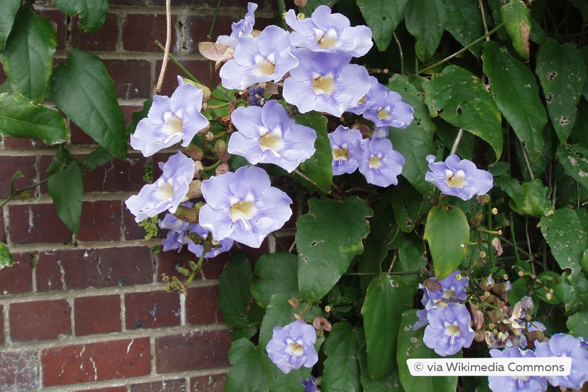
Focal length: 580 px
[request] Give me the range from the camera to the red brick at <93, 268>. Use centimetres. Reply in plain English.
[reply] Around 93.0 centimeters.
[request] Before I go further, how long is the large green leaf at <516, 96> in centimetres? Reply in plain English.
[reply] around 17.6 centimeters
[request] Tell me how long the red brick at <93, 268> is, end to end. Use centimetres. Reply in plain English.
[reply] That's around 18.6 centimeters.
